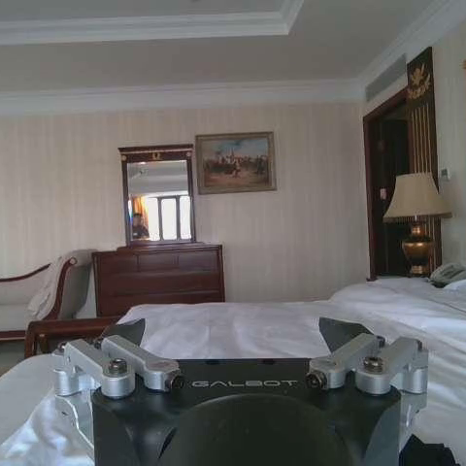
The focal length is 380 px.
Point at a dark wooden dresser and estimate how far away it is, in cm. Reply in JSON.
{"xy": [164, 274], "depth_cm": 340.5}
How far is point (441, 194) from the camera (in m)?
2.73
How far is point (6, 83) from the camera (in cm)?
351.7
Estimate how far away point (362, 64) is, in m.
3.57
